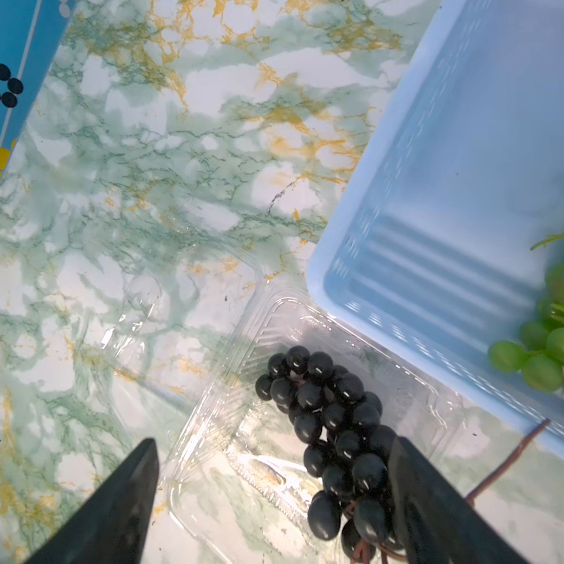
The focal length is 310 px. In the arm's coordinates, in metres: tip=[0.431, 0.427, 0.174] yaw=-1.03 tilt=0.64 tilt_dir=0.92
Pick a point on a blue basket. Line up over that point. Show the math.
Blue basket: pixel (544, 102)
Spot straight below the gripper: (316, 379)
Gap right in the picture ≈ 0.154 m
Gap up in the picture ≈ 0.176 m
Picture right, in the arm's axes = (cos(yaw), sin(yaw)) = (cos(-1.03), sin(-1.03)) = (0.515, -0.857)
Picture up, in the arm's axes = (-sin(yaw), cos(yaw)) = (0.857, 0.515)
Move = gap right × picture right + gap up × picture up = 0.154 × (0.515, -0.857) + 0.176 × (0.857, 0.515) = (0.230, -0.041) m
New position = tip + move = (0.431, 0.427) + (0.230, -0.041) = (0.661, 0.386) m
Distance to move = √(0.230² + (-0.041)²) = 0.234 m
Lined up before moving (within 0.02 m)? 0.234 ≥ 0.02, so no
